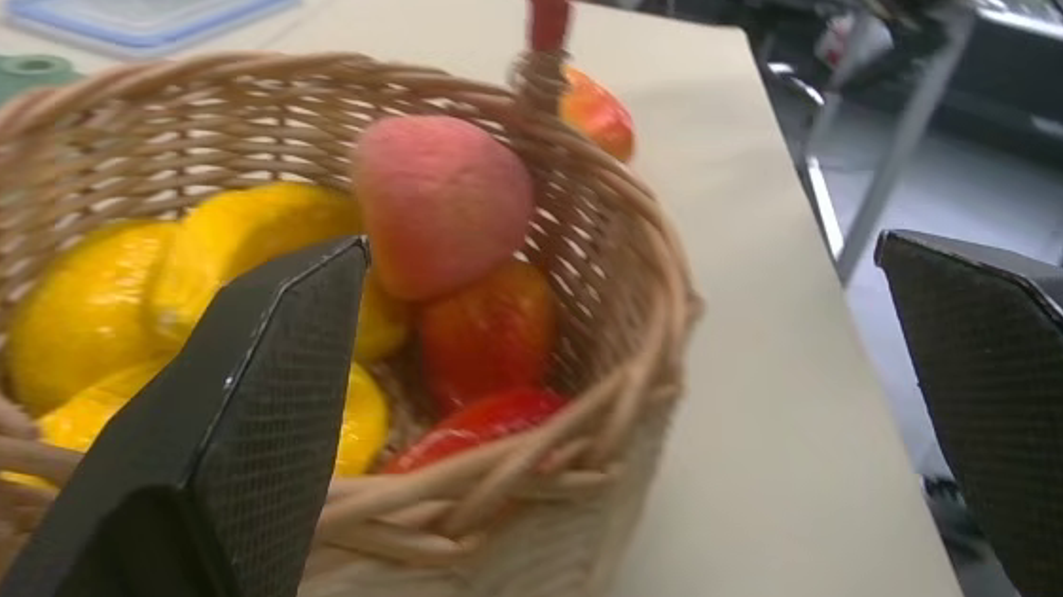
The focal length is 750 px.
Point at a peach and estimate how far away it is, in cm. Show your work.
Pixel: (446, 196)
Opposite edges: (423, 116), (470, 284)
Apparent size = sqrt((470 - 423)^2 + (284 - 116)^2) = 174 px
True size: about 5.9 cm
Distance = focal length * true size / apparent size = 750 * 5.9 / 174 = 25.4 cm
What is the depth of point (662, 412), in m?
0.165
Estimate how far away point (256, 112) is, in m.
0.281
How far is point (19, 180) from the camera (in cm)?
22.0
